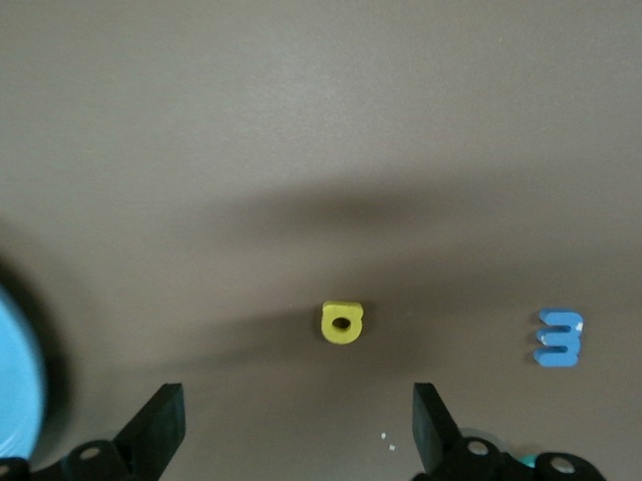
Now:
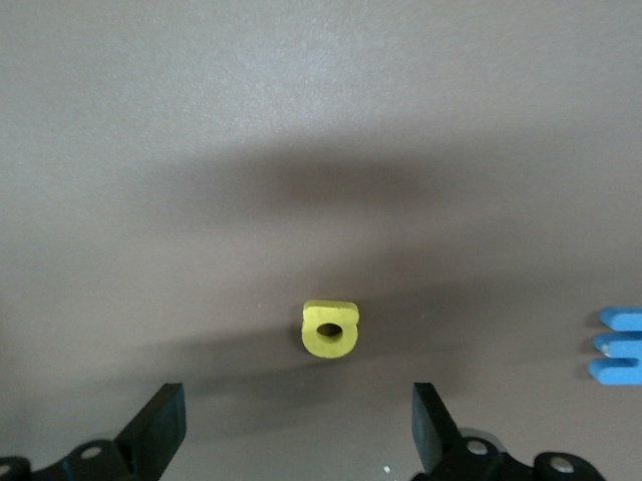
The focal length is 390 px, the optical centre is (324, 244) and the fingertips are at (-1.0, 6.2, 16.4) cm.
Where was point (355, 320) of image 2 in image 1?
[360, 315]
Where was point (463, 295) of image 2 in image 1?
[439, 296]
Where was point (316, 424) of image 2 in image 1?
[329, 396]
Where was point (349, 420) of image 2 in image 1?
[355, 393]
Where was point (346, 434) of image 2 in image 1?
[352, 405]
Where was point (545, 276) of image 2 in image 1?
[497, 282]
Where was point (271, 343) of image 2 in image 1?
[298, 331]
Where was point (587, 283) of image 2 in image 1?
[527, 288]
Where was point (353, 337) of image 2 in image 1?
[358, 328]
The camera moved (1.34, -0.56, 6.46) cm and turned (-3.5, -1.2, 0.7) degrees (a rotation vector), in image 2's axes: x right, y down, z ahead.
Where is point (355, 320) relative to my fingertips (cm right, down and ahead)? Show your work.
Same point in image 1: (360, 315)
Lens distortion: small
Corrected for the turn = (360, 315) rotated by (3.5, 1.2, -0.7) degrees = (369, 290)
Parallax in y = 290 − 320 = -30 px
Pixels from centre = 290 − 244 = 46 px
Depth = (focal length × move down − pixels from centre × move ahead) ÷ parallax = (390 × (-0.56) − 46 × 6.46) ÷ (-30) = (-218.4 − 297.16) ÷ (-30) = -515.56 ÷ (-30) = 17.2 cm
Right of the camera = (x − centre x) × depth ÷ focal length = (355 − 324) × 17.2 ÷ 390 = 1.4 cm
Down from the camera = (y − centre y) × depth ÷ focal length = (320 − 244) × 17.2 ÷ 390 = 3.4 cm
From the fingertips = (right, down, depth) − fingertips = (1.4, 3.4, 17.2) − (-1.0, 6.2, 16.4) = (2.4, -2.8, 0.8) cm
Between the fingers? no
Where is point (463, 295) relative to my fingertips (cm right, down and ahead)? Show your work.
Same point in image 1: (439, 296)
Lens distortion: small
Corrected for the turn = (439, 296) rotated by (3.5, 1.2, -0.7) degrees = (448, 271)
Parallax in y = 271 − 295 = -24 px
Pixels from centre = 271 − 244 = 27 px
Depth = (focal length × move down − pixels from centre × move ahead) ÷ parallax = (390 × (-0.56) − 27 × 6.46) ÷ (-24) = (-218.4 − 174.42) ÷ (-24) = -392.82 ÷ (-24) = 16.4 cm
Right of the camera = (x − centre x) × depth ÷ focal length = (463 − 324) × 16.4 ÷ 390 = 5.8 cm
Down from the camera = (y − centre y) × depth ÷ focal length = (295 − 244) × 16.4 ÷ 390 = 2.1 cm
From the fingertips = (right, down, depth) − fingertips = (5.8, 2.1, 16.4) − (-1.0, 6.2, 16.4) = (6.8, -4.1, 0.0) cm
Between the fingers? no
